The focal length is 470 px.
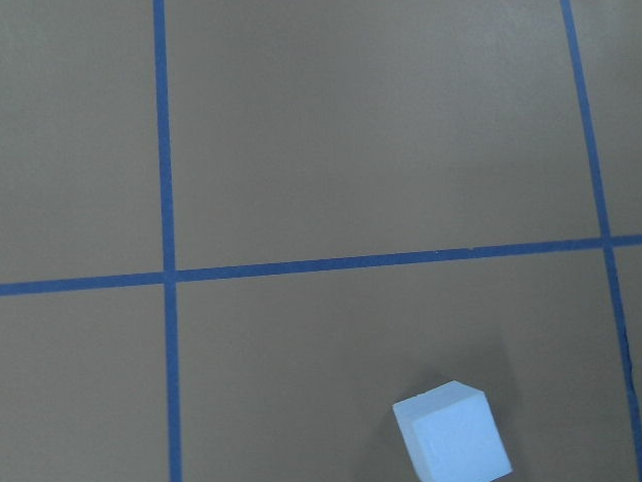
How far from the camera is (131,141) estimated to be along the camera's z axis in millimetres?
413

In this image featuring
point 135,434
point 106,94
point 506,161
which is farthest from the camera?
point 506,161

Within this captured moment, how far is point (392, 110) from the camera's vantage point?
0.441 meters

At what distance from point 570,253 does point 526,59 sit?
19.3 cm

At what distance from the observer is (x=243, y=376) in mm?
395

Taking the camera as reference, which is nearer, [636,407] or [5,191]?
[5,191]

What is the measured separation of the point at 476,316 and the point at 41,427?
1.233 feet

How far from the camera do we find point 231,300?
403 mm

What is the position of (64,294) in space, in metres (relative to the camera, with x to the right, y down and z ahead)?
(-0.213, 0.044, 0.391)

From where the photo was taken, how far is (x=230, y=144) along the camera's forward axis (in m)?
0.422

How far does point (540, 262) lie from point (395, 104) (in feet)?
0.653

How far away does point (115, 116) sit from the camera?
0.415 m

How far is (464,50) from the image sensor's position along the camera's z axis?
0.456m

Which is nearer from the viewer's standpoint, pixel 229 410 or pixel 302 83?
pixel 229 410

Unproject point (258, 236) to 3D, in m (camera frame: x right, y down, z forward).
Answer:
(-0.055, -0.004, 0.413)

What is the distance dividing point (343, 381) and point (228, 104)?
0.873 ft

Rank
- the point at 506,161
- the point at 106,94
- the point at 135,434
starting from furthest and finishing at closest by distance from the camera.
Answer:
the point at 506,161 → the point at 106,94 → the point at 135,434

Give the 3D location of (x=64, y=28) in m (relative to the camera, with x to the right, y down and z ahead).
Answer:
(-0.230, -0.190, 0.422)

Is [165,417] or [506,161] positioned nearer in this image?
[165,417]

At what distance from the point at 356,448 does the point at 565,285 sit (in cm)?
24.0

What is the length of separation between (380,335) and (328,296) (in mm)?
56

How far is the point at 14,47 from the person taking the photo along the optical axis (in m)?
0.415

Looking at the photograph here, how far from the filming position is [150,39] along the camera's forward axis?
42.8 centimetres
